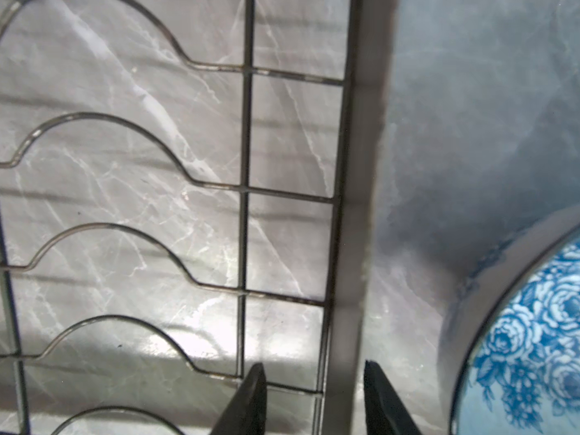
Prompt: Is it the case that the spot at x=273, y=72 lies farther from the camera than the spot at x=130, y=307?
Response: No.

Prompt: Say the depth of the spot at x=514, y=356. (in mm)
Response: 117

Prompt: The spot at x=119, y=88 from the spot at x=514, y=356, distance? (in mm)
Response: 203

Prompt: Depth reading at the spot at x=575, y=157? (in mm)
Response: 108

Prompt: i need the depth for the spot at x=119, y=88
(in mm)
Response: 119

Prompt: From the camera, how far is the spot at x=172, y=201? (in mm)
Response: 126

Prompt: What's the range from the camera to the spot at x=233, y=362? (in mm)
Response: 139

